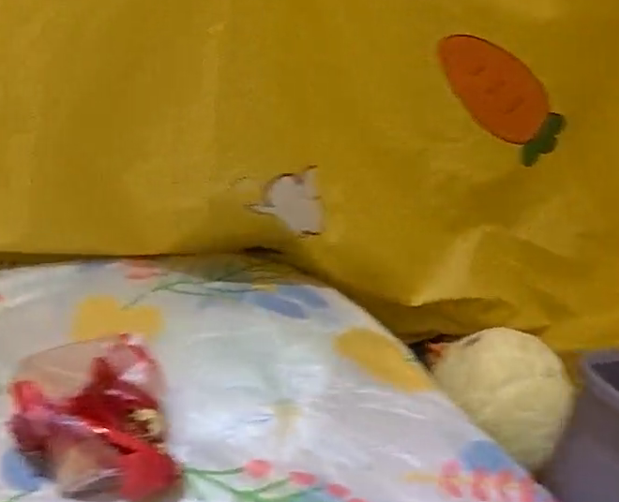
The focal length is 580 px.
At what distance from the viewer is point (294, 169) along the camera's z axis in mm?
396

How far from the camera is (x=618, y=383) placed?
1.151ft

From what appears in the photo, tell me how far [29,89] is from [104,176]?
0.268ft

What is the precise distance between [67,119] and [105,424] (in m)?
0.216

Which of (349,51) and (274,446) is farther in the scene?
(349,51)

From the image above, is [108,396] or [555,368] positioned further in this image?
[555,368]

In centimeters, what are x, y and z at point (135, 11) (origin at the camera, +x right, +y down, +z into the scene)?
(-9.7, -14.7, 30.9)

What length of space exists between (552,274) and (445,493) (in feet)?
1.295

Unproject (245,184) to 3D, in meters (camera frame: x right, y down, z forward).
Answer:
(-0.042, -0.045, 0.385)

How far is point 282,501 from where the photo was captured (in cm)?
25.9

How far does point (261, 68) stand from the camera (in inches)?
13.67

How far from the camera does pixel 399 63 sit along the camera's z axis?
18.74 inches

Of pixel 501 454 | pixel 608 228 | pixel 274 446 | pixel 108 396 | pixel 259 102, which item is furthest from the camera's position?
pixel 608 228

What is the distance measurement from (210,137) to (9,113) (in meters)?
0.138

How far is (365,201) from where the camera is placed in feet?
1.561

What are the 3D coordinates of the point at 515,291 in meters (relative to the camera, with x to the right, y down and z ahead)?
(0.228, 0.037, 0.604)

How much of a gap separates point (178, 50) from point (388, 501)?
28.2 cm

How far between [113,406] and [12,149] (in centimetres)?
22.0

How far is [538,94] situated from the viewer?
522 millimetres

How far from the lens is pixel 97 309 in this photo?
1.212 ft

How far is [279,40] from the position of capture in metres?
0.349

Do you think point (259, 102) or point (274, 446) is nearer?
point (274, 446)

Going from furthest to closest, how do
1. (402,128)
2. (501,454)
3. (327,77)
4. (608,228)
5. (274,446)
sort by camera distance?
(608,228) > (402,128) > (327,77) > (501,454) > (274,446)
